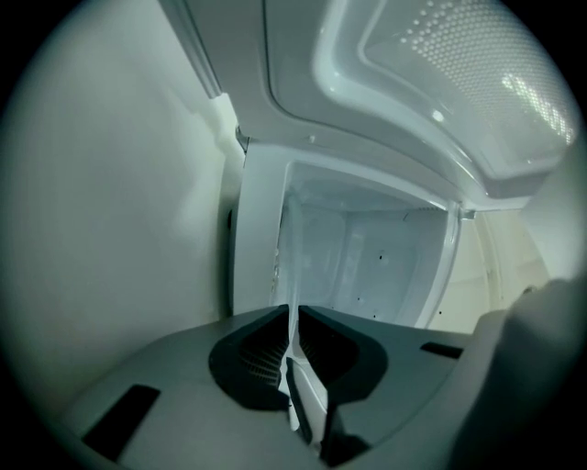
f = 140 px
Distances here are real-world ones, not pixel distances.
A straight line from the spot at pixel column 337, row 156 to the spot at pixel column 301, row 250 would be 28.0 cm long.
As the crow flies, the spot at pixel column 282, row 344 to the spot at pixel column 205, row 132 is 15.6 cm.
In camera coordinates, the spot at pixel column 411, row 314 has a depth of 12.3 cm.
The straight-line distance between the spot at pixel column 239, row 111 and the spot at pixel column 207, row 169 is 4.4 cm.
